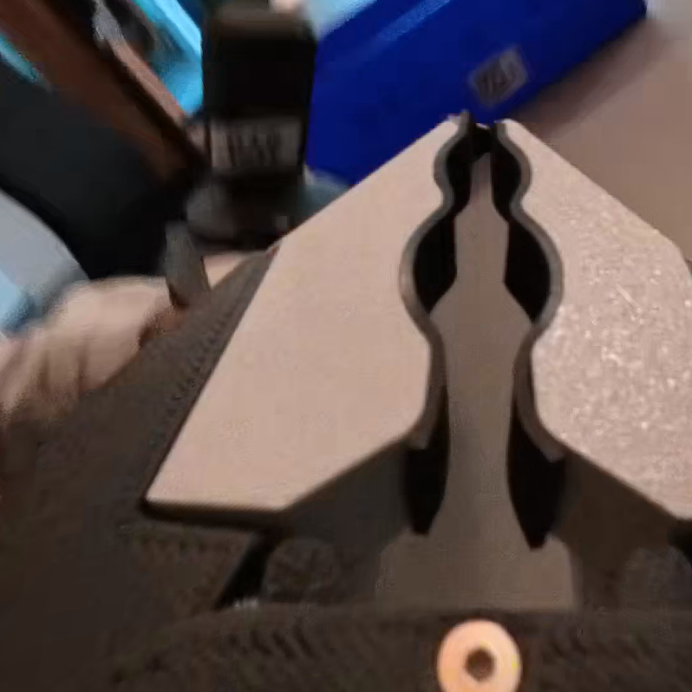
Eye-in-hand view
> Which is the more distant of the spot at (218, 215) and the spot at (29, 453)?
the spot at (29, 453)
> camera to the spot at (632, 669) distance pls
53 mm
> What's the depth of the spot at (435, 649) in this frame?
57 mm
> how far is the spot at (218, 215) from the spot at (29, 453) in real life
215 mm
